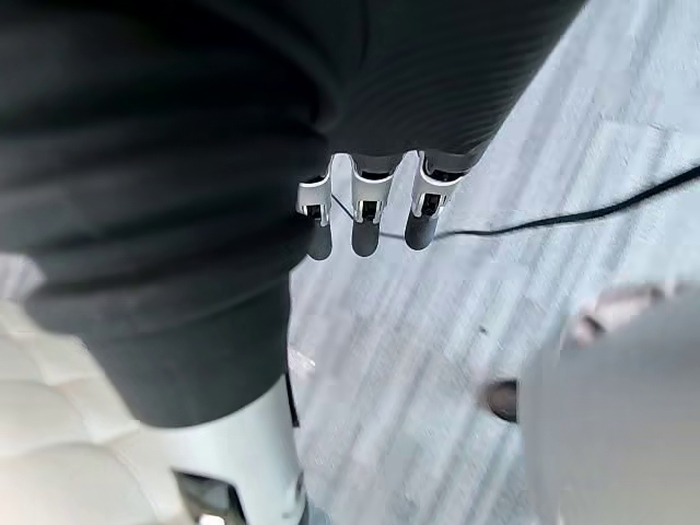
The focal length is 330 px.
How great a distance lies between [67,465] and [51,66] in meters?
0.628

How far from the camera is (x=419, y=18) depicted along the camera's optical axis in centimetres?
4.7

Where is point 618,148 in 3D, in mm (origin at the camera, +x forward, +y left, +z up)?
(536, -454, 209)

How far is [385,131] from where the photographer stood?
0.076 metres

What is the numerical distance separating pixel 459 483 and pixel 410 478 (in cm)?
8.1

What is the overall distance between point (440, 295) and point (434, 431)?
23.8 centimetres

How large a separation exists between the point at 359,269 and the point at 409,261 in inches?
4.08

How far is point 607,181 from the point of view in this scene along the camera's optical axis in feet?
1.757

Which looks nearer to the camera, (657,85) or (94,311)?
(94,311)

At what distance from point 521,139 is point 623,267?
273 millimetres

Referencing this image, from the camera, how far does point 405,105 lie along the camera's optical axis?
67mm

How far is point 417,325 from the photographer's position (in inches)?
24.23

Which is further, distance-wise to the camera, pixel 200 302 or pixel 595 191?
pixel 595 191

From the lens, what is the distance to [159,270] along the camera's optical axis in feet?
0.152

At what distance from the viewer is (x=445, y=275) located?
2.008 feet

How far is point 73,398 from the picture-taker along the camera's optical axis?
586mm

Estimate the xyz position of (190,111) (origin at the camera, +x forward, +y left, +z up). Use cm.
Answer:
(4.3, 2.0, 2.2)

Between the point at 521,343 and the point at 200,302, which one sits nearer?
the point at 200,302

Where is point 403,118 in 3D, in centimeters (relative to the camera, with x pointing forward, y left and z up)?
(7.1, -1.3, 3.4)

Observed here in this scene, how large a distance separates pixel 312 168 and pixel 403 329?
1.933 feet

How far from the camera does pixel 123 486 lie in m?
0.472
